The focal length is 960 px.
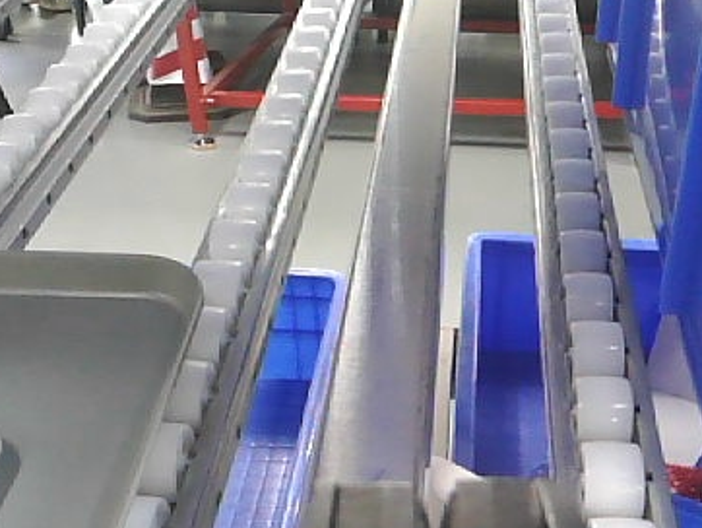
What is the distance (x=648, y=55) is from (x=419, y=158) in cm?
14.2

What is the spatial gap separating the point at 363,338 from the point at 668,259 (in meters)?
0.13

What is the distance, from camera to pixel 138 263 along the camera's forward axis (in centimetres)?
41.9

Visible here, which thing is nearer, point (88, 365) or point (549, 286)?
point (88, 365)

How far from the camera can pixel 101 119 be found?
25.64 inches

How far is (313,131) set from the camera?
61.0 cm

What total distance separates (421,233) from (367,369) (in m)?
0.11

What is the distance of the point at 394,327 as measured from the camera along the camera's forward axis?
394mm

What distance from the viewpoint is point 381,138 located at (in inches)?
21.62

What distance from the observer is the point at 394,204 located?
0.48 metres

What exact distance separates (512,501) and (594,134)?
499 mm

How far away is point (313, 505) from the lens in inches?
4.10

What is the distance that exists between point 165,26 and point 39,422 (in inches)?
18.31

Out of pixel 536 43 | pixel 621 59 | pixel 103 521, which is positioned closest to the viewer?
pixel 103 521

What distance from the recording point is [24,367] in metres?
0.39

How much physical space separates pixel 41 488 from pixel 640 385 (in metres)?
0.23

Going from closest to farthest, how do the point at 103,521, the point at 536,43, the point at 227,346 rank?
the point at 103,521, the point at 227,346, the point at 536,43

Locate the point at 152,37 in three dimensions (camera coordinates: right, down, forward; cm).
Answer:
(-14.8, -17.0, 74.1)

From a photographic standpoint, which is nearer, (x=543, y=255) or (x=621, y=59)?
(x=543, y=255)

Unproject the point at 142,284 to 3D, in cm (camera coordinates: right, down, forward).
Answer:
(-8.8, 0.9, 41.6)

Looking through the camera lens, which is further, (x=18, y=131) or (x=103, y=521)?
(x=18, y=131)

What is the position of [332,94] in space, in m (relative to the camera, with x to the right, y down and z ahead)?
(-0.012, -0.115, 0.652)

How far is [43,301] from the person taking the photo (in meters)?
0.42
